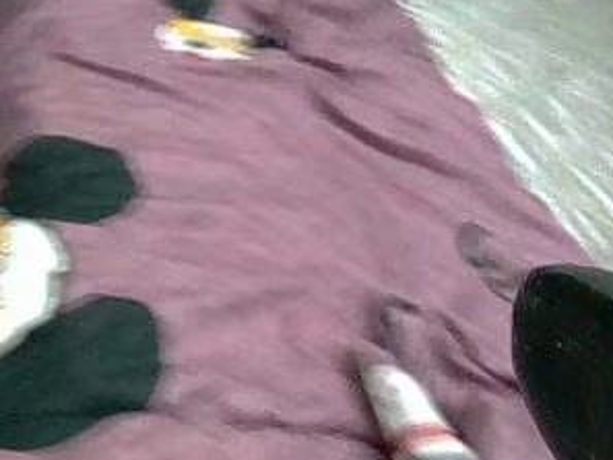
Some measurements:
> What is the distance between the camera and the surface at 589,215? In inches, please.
30.0 inches
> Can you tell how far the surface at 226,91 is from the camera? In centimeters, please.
66.6 centimeters
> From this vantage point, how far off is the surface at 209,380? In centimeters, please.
39.9 centimeters
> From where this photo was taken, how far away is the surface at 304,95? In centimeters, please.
70.4 centimeters
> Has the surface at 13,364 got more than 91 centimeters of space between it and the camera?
no
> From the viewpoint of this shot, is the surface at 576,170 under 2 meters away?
yes
